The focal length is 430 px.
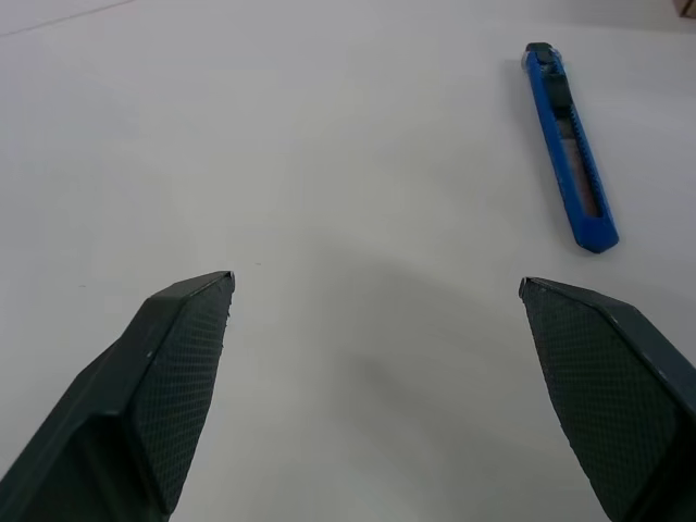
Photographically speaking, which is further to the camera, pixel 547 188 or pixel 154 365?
pixel 547 188

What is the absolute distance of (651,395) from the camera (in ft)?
0.198

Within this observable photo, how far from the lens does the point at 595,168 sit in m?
0.174

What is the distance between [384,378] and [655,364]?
3.10 inches

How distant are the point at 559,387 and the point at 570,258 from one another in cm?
9.0

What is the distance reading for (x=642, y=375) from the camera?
6.2cm

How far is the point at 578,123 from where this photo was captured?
186 millimetres

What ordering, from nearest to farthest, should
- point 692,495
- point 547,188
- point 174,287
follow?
point 692,495
point 174,287
point 547,188

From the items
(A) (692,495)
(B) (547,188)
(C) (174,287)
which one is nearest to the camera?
(A) (692,495)

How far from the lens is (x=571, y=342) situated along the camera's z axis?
81 mm

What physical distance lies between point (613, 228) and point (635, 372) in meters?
0.117

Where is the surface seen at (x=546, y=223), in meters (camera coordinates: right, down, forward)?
(0.080, -0.015, 0.171)

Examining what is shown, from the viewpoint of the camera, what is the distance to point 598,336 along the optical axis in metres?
0.072

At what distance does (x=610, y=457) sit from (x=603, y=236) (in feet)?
0.376

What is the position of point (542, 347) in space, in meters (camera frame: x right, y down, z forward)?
(0.043, 0.019, 0.094)

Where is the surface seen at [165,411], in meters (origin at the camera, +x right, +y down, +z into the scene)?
(-0.028, 0.023, 0.065)

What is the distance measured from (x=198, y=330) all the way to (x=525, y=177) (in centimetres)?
15.7

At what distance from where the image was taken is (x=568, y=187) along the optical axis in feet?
0.565

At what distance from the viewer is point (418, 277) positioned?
0.512 feet

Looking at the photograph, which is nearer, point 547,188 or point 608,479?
point 608,479

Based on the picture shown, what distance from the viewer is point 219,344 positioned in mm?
94

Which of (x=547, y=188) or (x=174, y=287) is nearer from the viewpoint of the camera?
(x=174, y=287)

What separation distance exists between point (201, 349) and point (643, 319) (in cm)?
7.8
